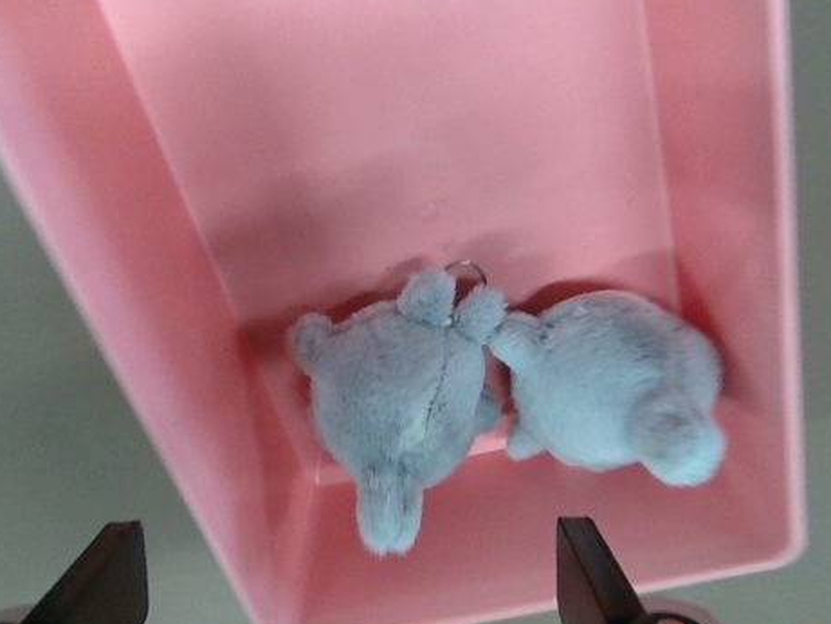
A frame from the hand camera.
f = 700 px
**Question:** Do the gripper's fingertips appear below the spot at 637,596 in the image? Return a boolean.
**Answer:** False

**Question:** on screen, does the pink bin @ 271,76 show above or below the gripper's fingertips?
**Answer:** Above

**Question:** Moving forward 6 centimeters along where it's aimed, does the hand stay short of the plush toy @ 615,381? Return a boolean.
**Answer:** True

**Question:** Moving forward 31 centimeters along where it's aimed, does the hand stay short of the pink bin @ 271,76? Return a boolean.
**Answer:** False

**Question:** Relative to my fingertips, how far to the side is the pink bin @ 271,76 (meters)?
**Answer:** 0.042 meters left

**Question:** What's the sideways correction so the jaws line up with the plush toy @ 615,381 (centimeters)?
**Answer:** 10.3 centimeters right

